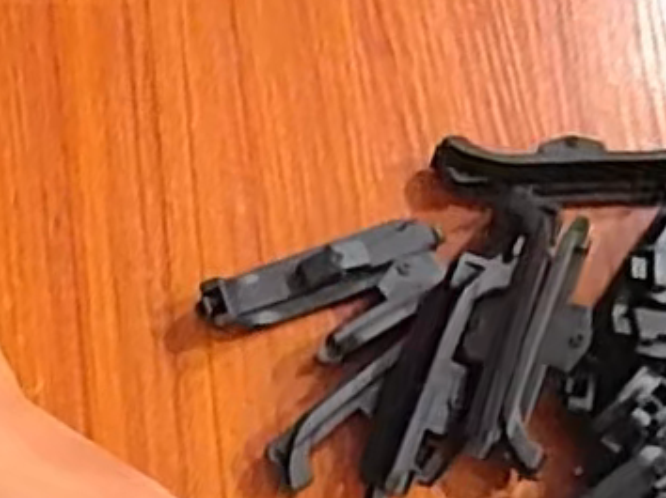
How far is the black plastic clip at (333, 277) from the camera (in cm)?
33.1
